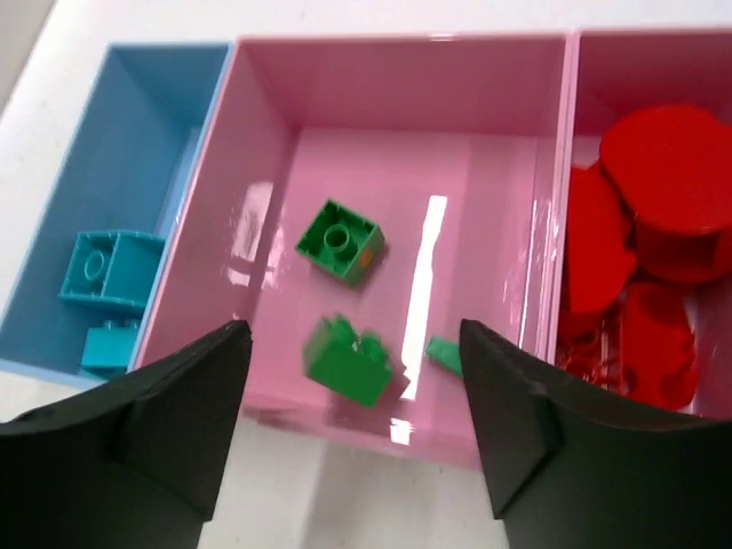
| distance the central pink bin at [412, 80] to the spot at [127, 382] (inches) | 7.2 |
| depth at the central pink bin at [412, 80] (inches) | 8.5 |
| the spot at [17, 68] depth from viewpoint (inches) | 13.7 |
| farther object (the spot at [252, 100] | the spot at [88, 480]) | spot at [252, 100] |
